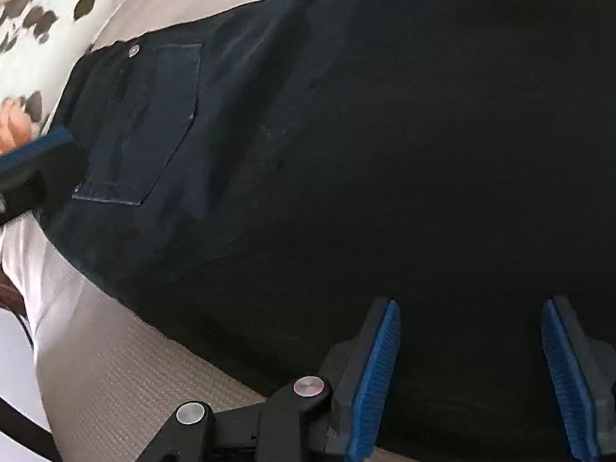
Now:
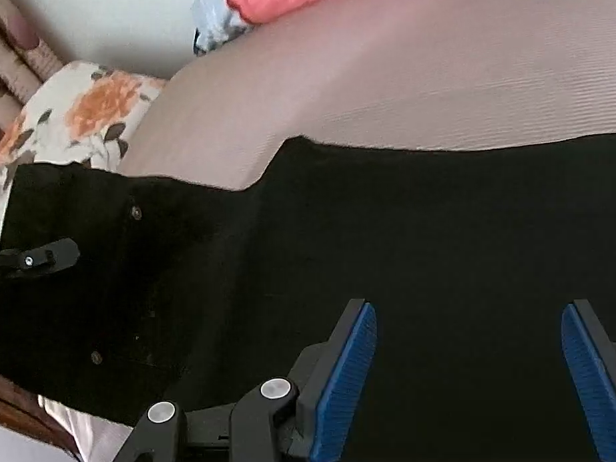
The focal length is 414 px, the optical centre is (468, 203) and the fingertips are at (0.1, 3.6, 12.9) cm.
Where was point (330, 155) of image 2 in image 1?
out of view
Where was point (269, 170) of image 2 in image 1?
out of view
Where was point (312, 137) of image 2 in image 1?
out of view
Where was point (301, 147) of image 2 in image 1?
out of view
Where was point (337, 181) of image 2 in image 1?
out of view
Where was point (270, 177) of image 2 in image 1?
out of view
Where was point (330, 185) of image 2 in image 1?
out of view
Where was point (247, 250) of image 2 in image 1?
[278, 61]
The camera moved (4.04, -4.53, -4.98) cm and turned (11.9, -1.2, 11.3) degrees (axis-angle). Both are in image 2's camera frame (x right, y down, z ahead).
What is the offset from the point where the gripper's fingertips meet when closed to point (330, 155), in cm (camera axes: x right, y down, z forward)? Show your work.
Same point in image 1: out of view, so can't triangulate
Estimated depth ≈ 28.0 cm
Right of the camera ≈ -9.7 cm
Down from the camera ≈ -3.4 cm
Offset = (right, down, depth) - fingertips = (-9.7, -3.4, 28.0) - (0.1, 3.6, 12.9) = (-9.8, -7.0, 15.1) cm
Would the fingertips close on that exact spot? no
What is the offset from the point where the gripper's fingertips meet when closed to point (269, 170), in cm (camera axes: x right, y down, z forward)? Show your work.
Same point in image 1: out of view, so can't triangulate
Estimated depth ≈ 29.1 cm
Right of the camera ≈ -15.3 cm
Down from the camera ≈ -2.5 cm
Offset = (right, down, depth) - fingertips = (-15.3, -2.5, 29.1) - (0.1, 3.6, 12.9) = (-15.4, -6.1, 16.2) cm
Would the fingertips close on that exact spot? no
